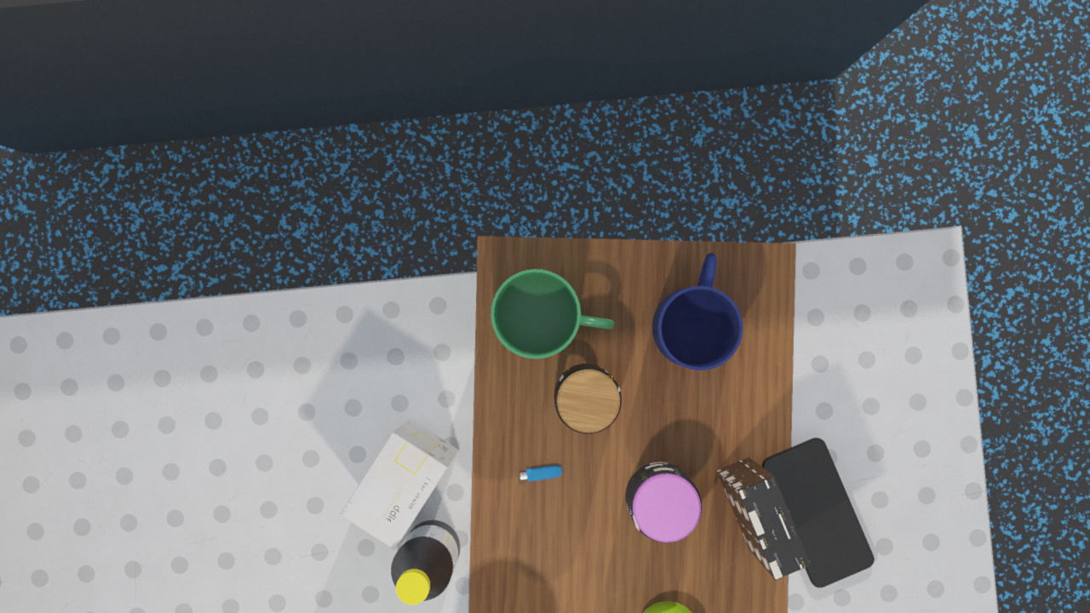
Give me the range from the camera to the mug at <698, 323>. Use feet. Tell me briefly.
In this image, the depth of the mug at <698, 323> is roughly 5.1 feet.
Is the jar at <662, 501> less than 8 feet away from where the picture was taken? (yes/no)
Yes
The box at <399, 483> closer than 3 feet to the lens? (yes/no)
No
